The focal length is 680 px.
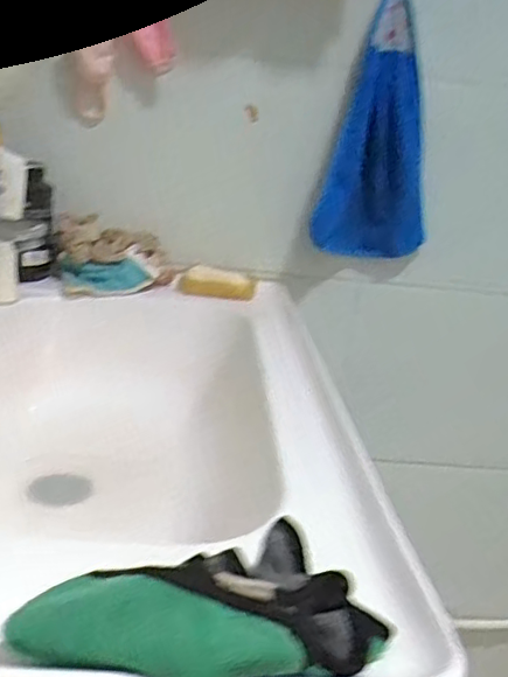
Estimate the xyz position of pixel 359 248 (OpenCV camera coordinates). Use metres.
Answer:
(0.152, -0.131, 0.983)

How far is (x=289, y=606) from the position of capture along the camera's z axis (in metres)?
0.283

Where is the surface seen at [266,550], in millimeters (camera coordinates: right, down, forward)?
(6, 100, 321)

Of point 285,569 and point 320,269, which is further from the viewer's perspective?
point 320,269

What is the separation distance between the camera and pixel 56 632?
0.870 ft

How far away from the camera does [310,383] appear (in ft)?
1.966

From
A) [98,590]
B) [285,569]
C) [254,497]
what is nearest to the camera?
[98,590]

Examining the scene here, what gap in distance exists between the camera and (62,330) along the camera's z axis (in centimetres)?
83.9

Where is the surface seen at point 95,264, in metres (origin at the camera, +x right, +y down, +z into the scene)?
(-0.211, -0.098, 0.900)

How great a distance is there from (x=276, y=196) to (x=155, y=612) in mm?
761

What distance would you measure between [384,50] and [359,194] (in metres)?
0.187

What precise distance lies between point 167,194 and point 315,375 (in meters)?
0.486

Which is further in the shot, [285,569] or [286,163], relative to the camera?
[286,163]

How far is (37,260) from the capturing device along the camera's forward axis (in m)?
0.899

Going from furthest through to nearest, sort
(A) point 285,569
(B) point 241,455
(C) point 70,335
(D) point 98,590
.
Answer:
(C) point 70,335 → (B) point 241,455 → (A) point 285,569 → (D) point 98,590

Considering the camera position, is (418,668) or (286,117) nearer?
(418,668)

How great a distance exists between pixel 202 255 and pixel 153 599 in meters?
0.780

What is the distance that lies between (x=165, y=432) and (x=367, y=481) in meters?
0.307

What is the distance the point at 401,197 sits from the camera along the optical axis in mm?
937

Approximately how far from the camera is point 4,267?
79.9 cm

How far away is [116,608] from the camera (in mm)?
269

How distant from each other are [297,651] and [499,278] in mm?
1128

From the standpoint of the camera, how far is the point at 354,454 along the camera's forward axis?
0.463 metres
